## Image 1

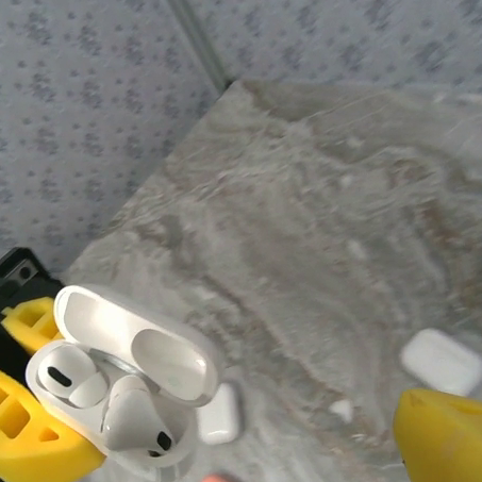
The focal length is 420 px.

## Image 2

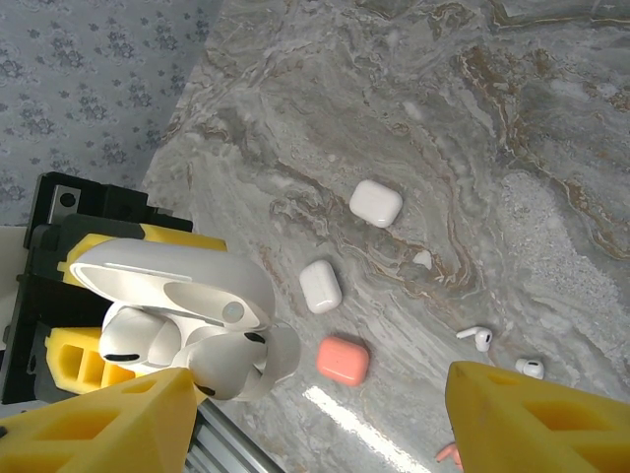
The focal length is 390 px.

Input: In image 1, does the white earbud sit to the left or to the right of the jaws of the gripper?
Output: Left.
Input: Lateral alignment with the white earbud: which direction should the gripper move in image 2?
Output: Right.
